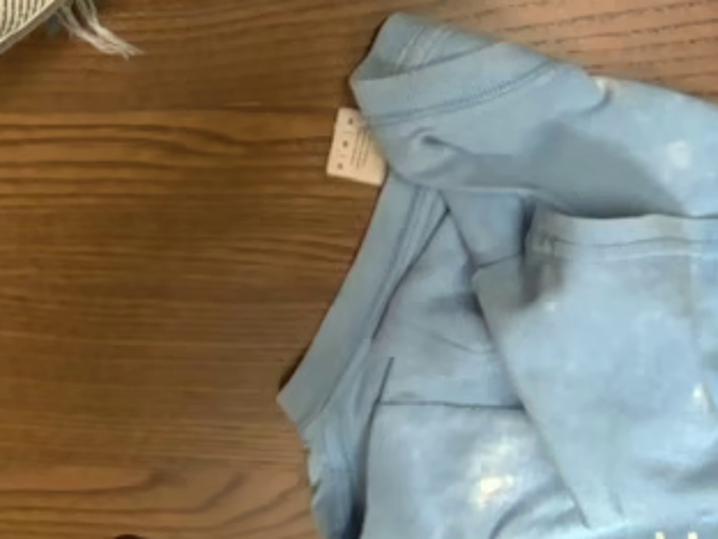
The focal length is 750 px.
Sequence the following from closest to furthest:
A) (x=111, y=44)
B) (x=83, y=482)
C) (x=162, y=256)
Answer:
(x=111, y=44) < (x=162, y=256) < (x=83, y=482)

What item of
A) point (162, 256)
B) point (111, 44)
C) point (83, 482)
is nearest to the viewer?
point (111, 44)

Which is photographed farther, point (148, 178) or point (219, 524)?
point (219, 524)

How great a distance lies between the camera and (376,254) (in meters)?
0.306

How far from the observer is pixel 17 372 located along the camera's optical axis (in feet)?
1.087

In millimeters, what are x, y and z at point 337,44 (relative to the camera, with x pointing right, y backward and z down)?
(-8, -285, -84)

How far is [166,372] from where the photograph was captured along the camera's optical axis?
327 millimetres

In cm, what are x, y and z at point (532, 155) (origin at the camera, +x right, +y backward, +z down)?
(6.6, -29.1, -4.3)

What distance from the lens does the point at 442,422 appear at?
32.5 centimetres

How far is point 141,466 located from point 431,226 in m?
0.174

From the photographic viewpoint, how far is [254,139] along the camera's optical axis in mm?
297

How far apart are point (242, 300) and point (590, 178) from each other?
0.484 ft

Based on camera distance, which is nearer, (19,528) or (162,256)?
(162,256)

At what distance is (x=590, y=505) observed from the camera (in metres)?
0.324

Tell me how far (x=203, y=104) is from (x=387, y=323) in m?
0.115

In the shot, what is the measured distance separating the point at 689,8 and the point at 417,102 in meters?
0.101

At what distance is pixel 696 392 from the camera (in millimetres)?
314

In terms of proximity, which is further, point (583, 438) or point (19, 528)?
point (19, 528)

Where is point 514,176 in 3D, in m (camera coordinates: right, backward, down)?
(0.060, -0.293, -0.036)

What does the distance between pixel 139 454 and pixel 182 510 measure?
0.113 ft

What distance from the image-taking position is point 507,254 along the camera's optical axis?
0.303 m

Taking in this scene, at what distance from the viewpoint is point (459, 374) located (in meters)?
0.319
